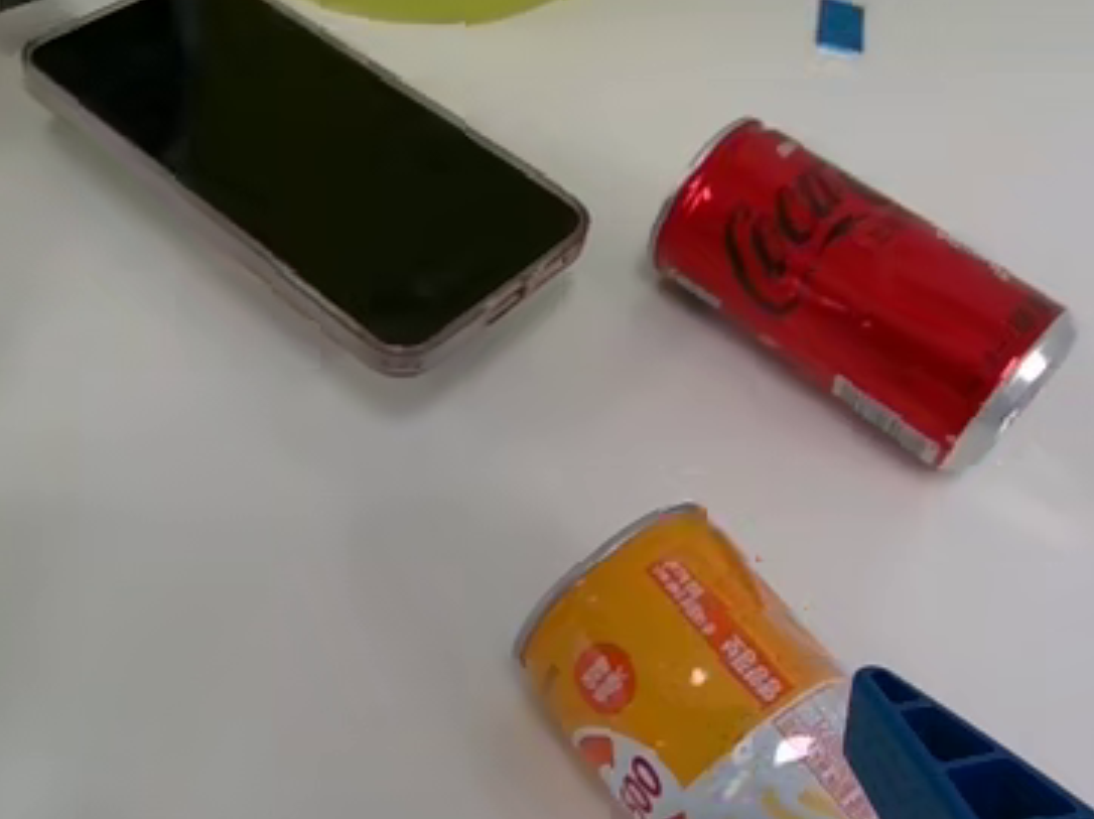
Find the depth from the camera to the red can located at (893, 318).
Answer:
roughly 30cm
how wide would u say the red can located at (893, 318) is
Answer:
roughly 5cm
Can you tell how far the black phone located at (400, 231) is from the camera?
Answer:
roughly 31cm
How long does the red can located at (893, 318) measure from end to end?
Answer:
roughly 10cm
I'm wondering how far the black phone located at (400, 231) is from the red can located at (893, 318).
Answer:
roughly 13cm
